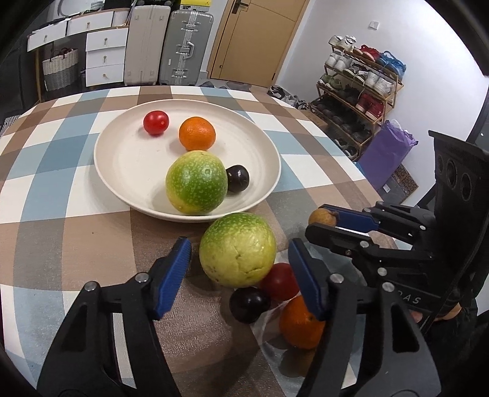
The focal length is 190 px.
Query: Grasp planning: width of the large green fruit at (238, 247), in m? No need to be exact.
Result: The estimated width of the large green fruit at (238, 247) is 0.05 meters.
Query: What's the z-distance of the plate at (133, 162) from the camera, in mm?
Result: Along the camera's viewing axis, the plate at (133, 162) is 169 millimeters out.
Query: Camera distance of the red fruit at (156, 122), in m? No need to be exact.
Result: Looking through the camera, the red fruit at (156, 122) is about 0.19 meters away.
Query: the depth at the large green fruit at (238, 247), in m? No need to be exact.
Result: Seen from the camera, the large green fruit at (238, 247) lies at a depth of 0.10 meters.
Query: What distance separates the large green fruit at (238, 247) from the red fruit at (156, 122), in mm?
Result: The large green fruit at (238, 247) and the red fruit at (156, 122) are 170 millimeters apart.
